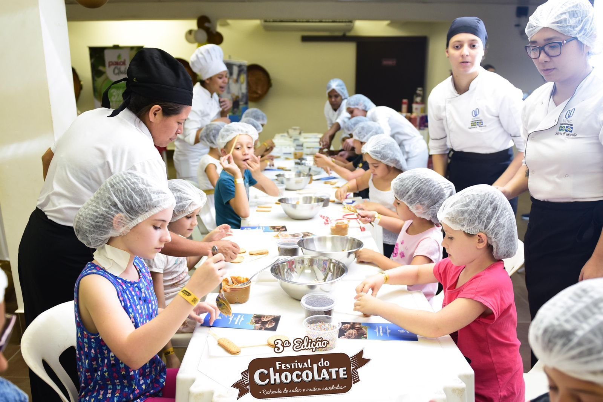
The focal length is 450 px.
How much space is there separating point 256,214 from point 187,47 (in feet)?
25.5

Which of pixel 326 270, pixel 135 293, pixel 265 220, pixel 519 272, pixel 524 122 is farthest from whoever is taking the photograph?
pixel 519 272

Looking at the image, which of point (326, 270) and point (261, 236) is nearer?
point (326, 270)

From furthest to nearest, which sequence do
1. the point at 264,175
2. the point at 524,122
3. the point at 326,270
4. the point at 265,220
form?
the point at 264,175 > the point at 265,220 > the point at 524,122 > the point at 326,270

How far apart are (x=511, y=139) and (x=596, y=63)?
87 cm

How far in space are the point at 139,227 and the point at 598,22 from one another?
84.0 inches

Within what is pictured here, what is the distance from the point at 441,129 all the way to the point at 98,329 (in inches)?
103

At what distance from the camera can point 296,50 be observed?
388 inches

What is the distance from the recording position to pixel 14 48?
2822mm

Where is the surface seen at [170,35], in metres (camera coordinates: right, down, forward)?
(-2.79, -3.55, 9.63)

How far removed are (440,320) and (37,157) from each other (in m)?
2.78

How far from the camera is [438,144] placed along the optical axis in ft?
10.8

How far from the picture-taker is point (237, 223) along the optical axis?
9.96 ft

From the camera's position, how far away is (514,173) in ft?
8.86

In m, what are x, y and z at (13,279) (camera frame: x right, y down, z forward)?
(-2.24, 0.61, 3.50)

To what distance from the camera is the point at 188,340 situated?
1.71m

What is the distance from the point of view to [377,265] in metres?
2.05

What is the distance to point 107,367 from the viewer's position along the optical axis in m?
1.40

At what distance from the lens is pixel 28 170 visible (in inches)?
119

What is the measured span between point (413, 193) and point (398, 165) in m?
1.03

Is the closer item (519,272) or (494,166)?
(494,166)

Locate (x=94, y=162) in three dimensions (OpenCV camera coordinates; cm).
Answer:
(-78, -14, 170)

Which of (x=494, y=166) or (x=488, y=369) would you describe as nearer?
(x=488, y=369)
